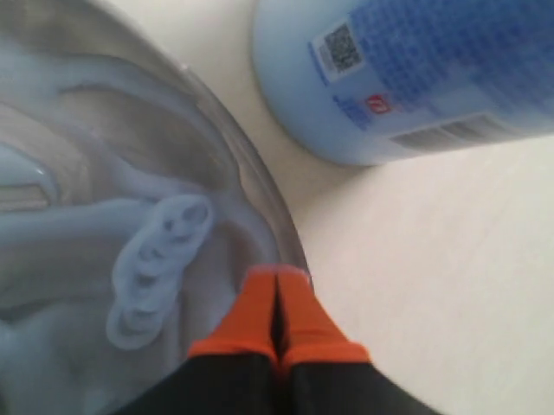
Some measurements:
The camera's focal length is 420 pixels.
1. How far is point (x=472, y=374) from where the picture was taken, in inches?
The depth is 7.5 inches.
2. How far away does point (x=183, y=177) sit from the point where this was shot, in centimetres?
The camera is 13.7 centimetres from point (x=183, y=177).
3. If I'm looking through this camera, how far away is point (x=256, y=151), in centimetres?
Roughly 14.6 centimetres from the viewpoint.
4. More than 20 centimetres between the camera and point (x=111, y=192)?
No
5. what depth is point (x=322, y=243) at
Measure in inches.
Somewhere near 6.4 inches.
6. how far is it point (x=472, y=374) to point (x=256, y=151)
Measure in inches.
Close to 5.6 inches.
